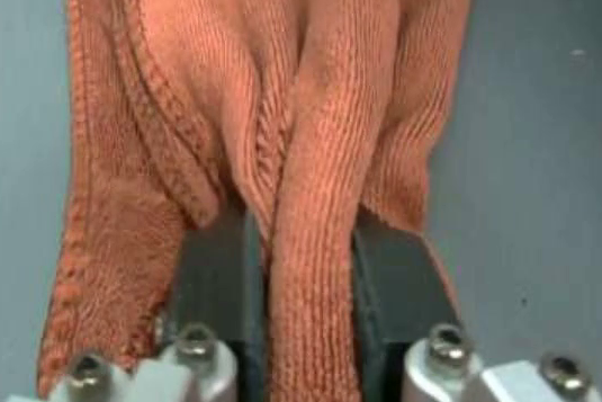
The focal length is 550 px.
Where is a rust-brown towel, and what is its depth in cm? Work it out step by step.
Pixel: (279, 56)
Edge pixels: (71, 169), (422, 218)
Size in pixels = sqrt((422 - 71)^2 + (218 - 169)^2) = 354 px
Real size ≈ 8.8 cm
Depth = focal length * real size / size in pixels = 550 * 8.8 / 354 = 13.7 cm
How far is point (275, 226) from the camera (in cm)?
11.9
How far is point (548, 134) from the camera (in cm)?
15.0
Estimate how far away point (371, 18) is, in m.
0.137
